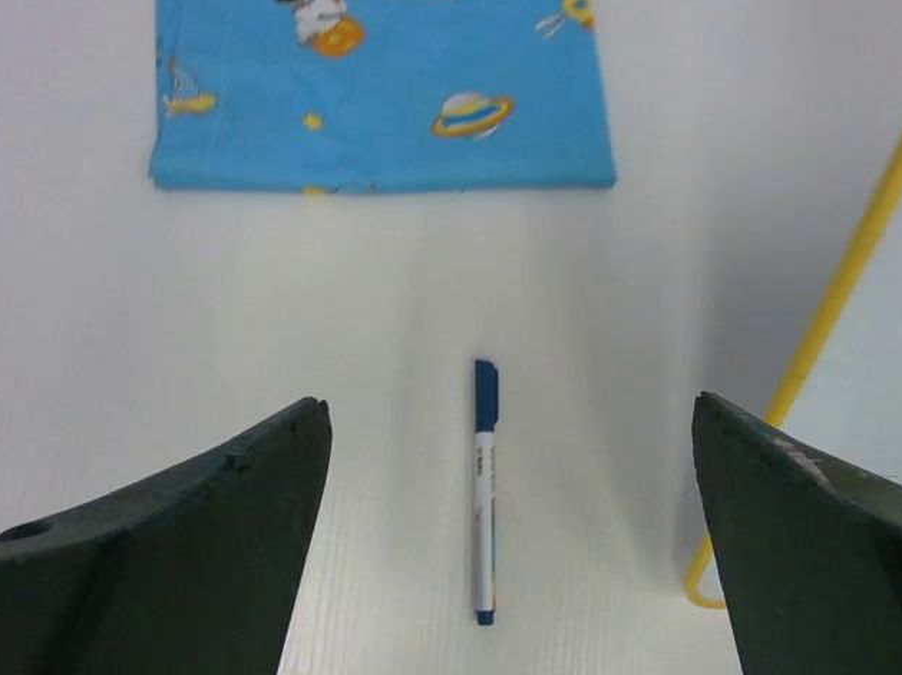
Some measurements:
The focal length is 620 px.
Left or right of the claw is the marker near [483, 370]?
Answer: left
how much further forward from fingertips to the marker near [483, 370]
No need to be exact.
Answer: I'd say 0.13 m.
